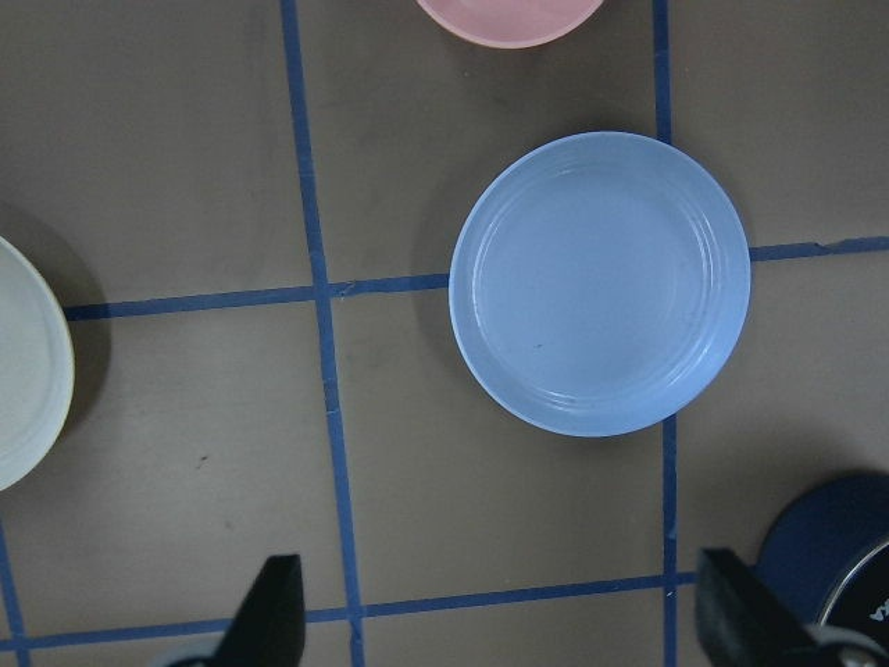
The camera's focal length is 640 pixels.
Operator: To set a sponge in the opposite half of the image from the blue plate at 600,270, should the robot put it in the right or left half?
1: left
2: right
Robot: 1
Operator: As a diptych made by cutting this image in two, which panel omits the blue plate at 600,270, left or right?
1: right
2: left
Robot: 2
